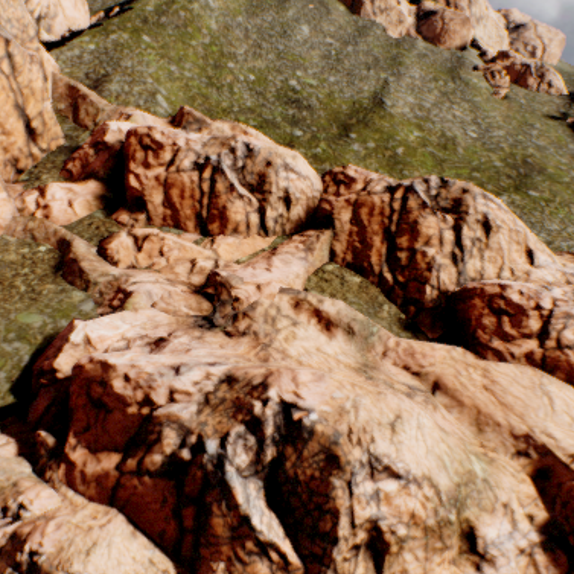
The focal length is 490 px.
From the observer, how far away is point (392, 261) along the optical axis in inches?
1494

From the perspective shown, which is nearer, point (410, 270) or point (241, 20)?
point (410, 270)

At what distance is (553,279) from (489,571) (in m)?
26.0

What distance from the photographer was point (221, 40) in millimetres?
68988

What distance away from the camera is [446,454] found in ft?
70.2

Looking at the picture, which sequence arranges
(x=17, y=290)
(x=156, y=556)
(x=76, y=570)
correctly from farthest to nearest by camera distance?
1. (x=17, y=290)
2. (x=156, y=556)
3. (x=76, y=570)

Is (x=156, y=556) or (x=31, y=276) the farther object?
(x=31, y=276)

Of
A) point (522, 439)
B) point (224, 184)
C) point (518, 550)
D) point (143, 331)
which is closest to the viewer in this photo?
point (518, 550)

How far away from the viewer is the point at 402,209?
39430mm

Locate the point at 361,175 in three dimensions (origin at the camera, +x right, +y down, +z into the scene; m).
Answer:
(6.55, -9.96, 43.92)

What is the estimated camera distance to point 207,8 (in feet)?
234

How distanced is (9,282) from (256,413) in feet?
72.6

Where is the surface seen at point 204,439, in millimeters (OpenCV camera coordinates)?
(-3292, 6006, 19135)

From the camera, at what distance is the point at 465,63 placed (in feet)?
264

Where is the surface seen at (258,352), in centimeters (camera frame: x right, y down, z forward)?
(-164, 356, 2658)

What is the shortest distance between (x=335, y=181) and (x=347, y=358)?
2054cm

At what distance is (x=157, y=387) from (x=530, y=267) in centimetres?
3159

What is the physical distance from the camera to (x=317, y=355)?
91.1 ft

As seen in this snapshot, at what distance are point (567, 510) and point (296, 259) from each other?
22707 mm

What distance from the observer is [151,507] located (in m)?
18.7

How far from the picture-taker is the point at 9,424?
2318 centimetres

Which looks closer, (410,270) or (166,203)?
(410,270)

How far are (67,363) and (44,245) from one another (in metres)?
14.5
